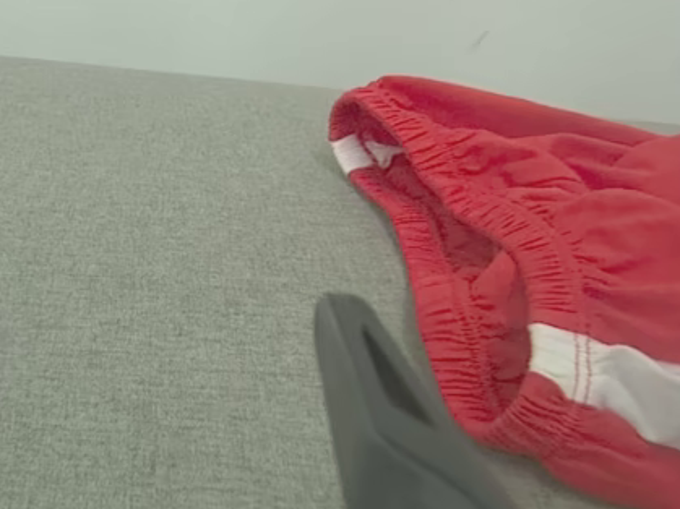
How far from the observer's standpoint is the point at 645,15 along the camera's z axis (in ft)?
2.36

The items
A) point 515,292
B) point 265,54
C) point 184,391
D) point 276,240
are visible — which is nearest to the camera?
point 184,391

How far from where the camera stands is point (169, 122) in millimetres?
395

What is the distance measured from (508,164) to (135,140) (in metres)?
0.17

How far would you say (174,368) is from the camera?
24.5cm

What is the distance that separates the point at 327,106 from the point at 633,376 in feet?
0.89

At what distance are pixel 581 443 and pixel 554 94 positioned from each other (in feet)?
1.79

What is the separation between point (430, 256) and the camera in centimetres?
31.5

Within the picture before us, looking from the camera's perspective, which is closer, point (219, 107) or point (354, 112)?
point (354, 112)

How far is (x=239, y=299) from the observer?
0.28 metres

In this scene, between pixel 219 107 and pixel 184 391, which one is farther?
pixel 219 107

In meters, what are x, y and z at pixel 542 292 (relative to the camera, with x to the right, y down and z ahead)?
(0.059, 0.012, 0.258)

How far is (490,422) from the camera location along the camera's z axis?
0.24 m

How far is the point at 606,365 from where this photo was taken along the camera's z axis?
0.24 metres

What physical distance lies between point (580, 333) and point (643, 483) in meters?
0.04

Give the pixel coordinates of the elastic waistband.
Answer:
[484, 248]

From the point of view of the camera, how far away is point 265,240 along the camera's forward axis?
0.31 meters

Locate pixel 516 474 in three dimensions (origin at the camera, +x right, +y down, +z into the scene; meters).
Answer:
(0.051, 0.065, 0.245)
